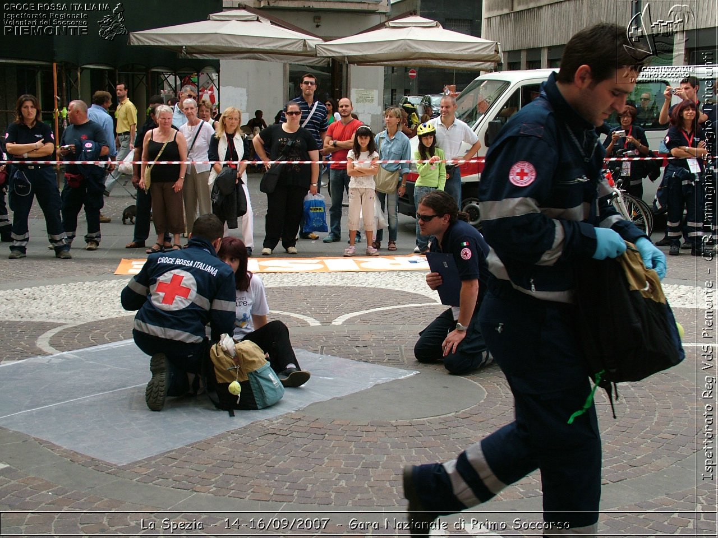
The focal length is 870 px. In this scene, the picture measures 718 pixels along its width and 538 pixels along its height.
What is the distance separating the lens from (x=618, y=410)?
18.2 feet

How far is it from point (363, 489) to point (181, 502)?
87cm

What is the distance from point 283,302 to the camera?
8977mm

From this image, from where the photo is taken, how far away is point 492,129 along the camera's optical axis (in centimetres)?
1232

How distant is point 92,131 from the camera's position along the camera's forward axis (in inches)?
483

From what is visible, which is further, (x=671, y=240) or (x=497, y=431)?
(x=671, y=240)

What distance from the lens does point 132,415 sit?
5.29 metres

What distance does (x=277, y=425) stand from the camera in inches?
202

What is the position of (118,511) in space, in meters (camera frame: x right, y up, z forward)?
(-1.09, -1.10, 3.95)

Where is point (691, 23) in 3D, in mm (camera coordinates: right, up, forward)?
(7317, 5406, 19156)

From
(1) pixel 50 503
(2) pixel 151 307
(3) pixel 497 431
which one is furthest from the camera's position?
(2) pixel 151 307

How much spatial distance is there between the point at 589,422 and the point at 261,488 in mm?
1823

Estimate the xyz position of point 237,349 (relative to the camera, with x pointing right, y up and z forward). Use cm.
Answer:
(-74, -49, 530)

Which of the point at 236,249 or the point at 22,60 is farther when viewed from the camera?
the point at 22,60

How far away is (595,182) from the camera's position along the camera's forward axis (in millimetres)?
3248

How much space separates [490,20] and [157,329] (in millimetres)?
34107

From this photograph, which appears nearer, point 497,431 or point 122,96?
point 497,431

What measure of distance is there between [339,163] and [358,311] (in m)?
4.55

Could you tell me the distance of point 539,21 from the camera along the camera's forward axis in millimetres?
31641

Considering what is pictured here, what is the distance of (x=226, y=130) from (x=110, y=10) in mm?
10698

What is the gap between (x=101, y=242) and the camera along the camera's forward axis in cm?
1297

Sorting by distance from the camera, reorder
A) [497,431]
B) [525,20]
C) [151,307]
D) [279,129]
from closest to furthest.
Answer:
1. [497,431]
2. [151,307]
3. [279,129]
4. [525,20]

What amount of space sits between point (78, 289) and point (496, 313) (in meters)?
7.35
